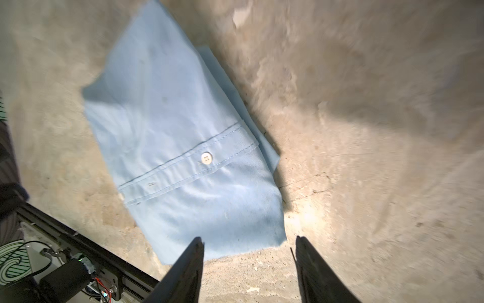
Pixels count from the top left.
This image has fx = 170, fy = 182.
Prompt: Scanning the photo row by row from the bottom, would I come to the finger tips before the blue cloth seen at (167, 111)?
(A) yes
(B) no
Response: (A)

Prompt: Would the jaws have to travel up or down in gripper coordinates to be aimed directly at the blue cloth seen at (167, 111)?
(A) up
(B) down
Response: (A)

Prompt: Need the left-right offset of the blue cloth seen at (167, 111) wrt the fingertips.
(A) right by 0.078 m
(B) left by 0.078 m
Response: (B)

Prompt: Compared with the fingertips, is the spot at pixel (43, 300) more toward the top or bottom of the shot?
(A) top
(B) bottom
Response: (B)

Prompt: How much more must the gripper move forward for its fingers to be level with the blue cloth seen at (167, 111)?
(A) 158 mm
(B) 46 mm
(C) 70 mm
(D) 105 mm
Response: (D)

